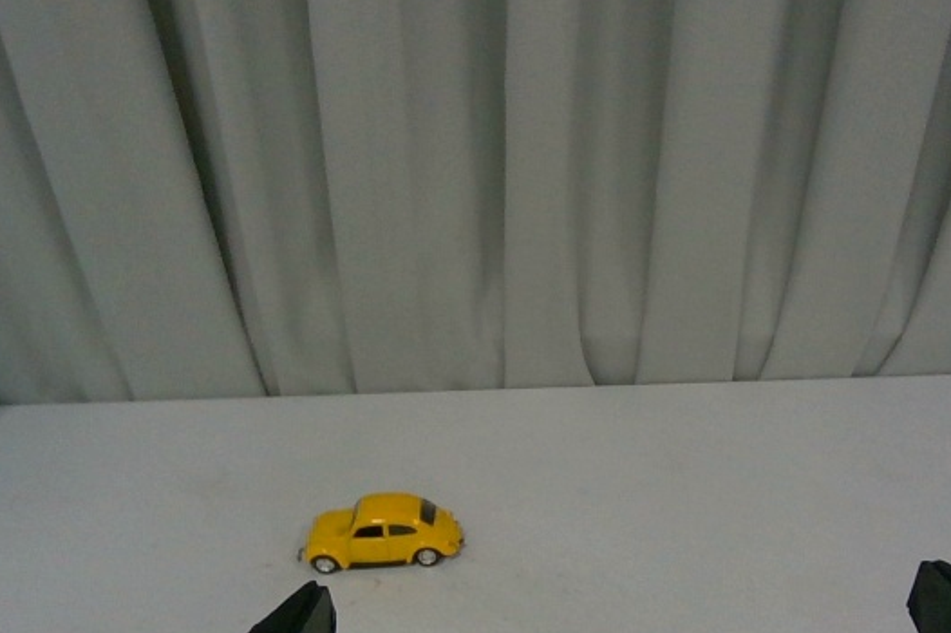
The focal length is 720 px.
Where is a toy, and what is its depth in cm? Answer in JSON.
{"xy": [391, 527], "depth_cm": 46.1}
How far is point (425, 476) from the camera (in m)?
0.600
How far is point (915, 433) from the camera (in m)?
0.656
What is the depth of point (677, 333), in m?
0.647
